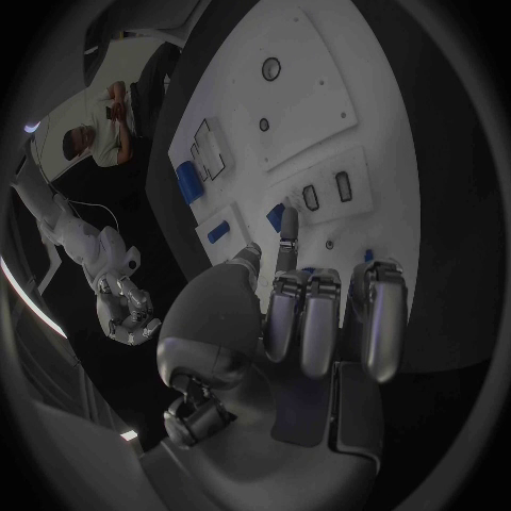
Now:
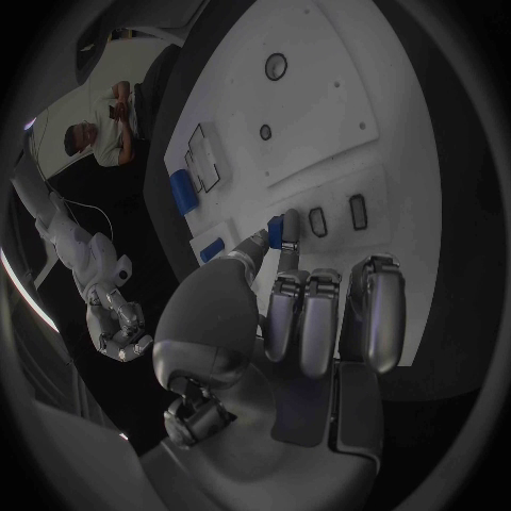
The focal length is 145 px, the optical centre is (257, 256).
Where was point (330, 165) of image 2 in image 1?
[319, 149]
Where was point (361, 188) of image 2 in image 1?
[345, 166]
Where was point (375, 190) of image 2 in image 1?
[356, 167]
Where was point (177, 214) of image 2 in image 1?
[182, 204]
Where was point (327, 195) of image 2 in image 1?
[317, 174]
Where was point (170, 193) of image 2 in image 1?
[175, 185]
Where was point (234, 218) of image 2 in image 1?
[238, 202]
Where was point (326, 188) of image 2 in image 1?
[316, 169]
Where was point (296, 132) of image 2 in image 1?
[289, 124]
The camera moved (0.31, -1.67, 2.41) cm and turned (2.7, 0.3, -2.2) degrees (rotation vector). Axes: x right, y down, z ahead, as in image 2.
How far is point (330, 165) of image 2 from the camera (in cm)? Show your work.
Match in image 1: (319, 149)
Lens distortion: too large to triangulate
Estimated depth ≈ 10.5 cm
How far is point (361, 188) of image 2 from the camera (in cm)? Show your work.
Match in image 1: (345, 166)
Lens distortion: too large to triangulate
Estimated depth ≈ 9.1 cm
